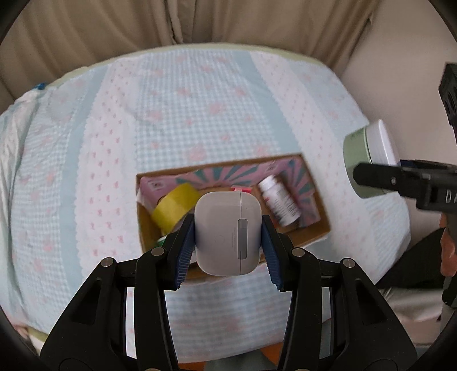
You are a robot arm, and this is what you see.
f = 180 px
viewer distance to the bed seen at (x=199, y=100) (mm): 476
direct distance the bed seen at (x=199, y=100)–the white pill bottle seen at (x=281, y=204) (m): 0.37
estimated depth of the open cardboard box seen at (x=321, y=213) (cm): 29
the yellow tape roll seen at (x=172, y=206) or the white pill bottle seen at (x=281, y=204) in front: yellow tape roll
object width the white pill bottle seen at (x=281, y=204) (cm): 5
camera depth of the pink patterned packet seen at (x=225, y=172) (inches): 12
